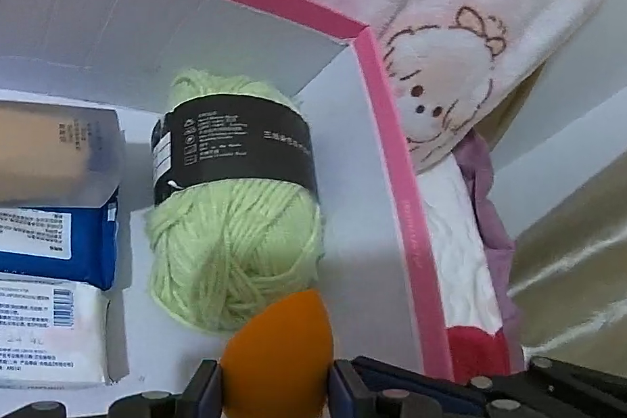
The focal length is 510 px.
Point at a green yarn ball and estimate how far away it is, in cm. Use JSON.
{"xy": [235, 244], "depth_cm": 19.5}
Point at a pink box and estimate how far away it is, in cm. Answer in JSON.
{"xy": [391, 163], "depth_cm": 20.4}
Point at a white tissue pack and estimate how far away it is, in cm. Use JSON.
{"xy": [9, 332], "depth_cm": 17.7}
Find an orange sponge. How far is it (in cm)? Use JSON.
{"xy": [276, 362], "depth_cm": 14.2}
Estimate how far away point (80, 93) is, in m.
0.223
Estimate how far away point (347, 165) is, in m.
0.226
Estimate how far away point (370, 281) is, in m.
0.209
